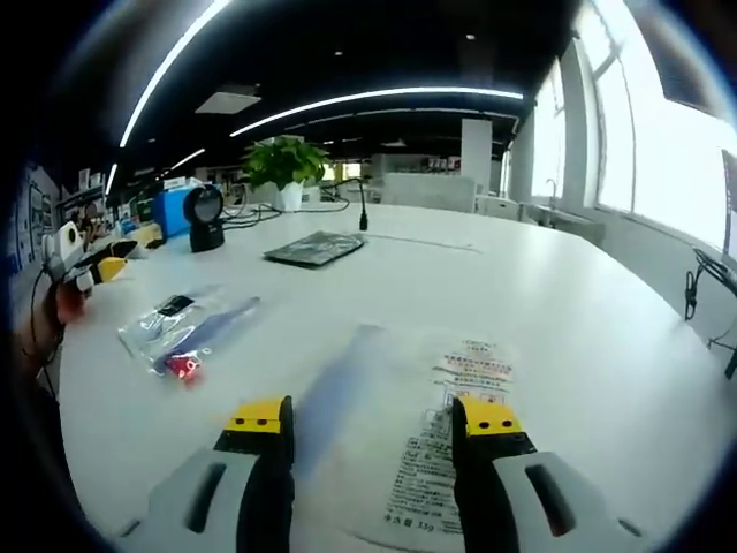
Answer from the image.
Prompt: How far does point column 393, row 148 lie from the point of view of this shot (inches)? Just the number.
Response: 193

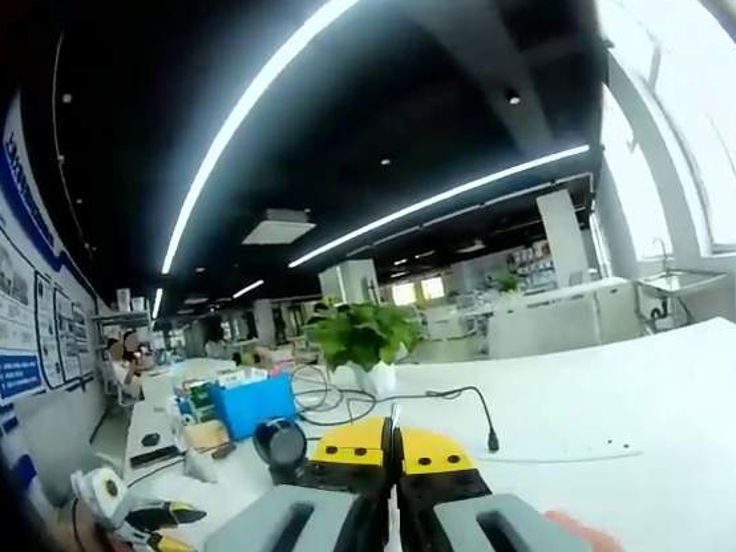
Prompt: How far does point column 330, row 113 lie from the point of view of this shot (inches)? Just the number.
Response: 90

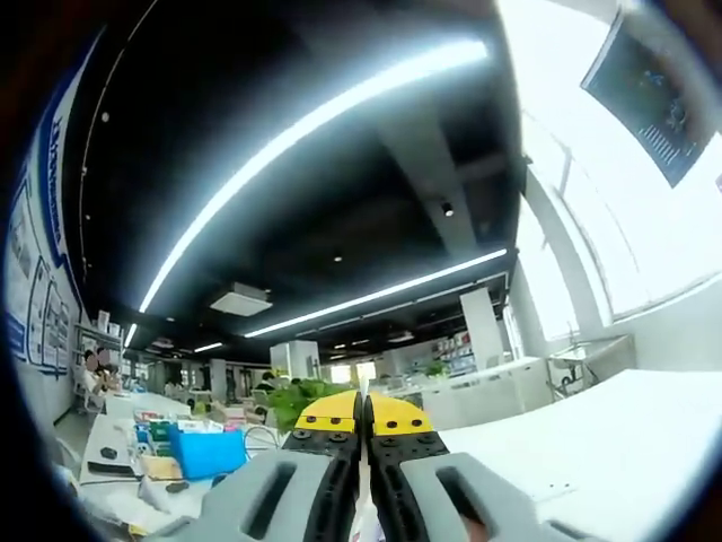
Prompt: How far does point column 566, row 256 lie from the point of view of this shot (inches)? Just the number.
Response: 66

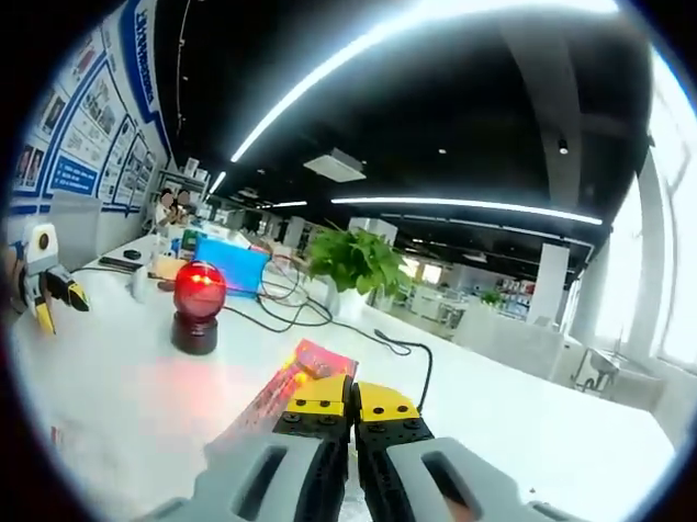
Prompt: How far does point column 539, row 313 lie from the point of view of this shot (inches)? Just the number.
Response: 135

